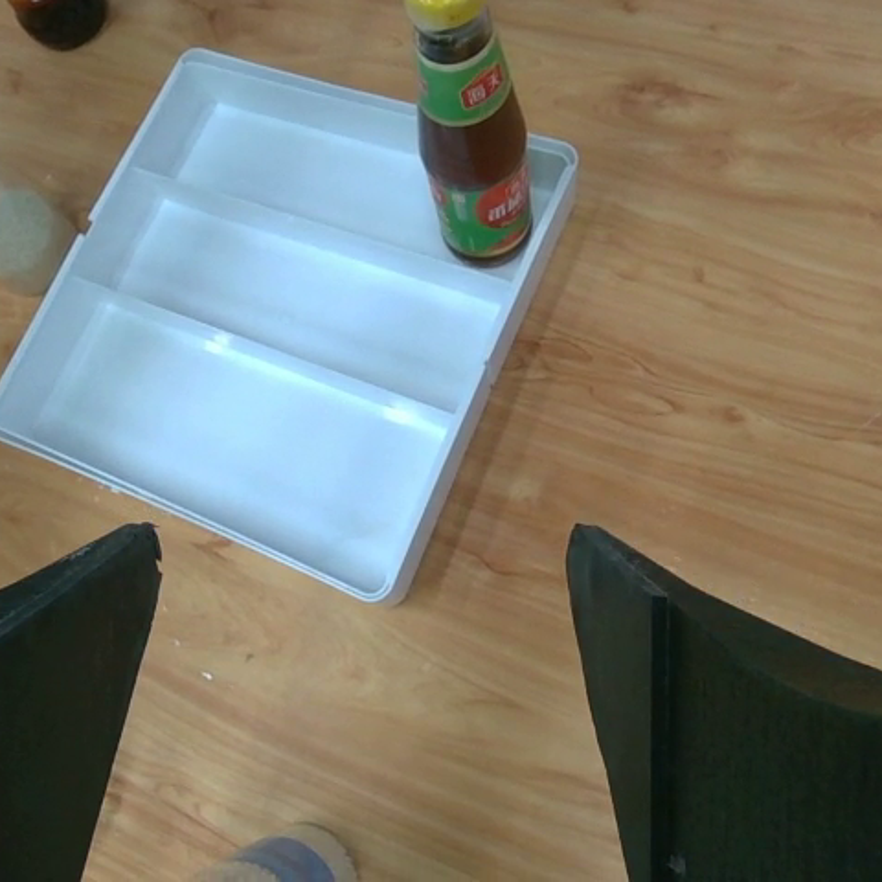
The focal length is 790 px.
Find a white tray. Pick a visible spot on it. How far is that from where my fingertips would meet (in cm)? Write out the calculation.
Where the fingertips would meet: pixel (359, 541), depth ≈ 14.9 cm
White tray: pixel (250, 375), depth ≈ 47.9 cm
Forward = object depth - fingertip depth = 47.9 - 14.9 = 33.0 cm
Right of the fingertips ≈ -7.9 cm
Down from the fingertips ≈ -5.7 cm
Total distance = sqrt(forward^2 + right^2 + down^2) = sqrt(33.0^2 + (-7.9)^2 + (-5.7)^2) = 34.4 cm
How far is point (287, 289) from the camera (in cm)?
49.1
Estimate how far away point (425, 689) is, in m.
0.410
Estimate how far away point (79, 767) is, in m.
0.113
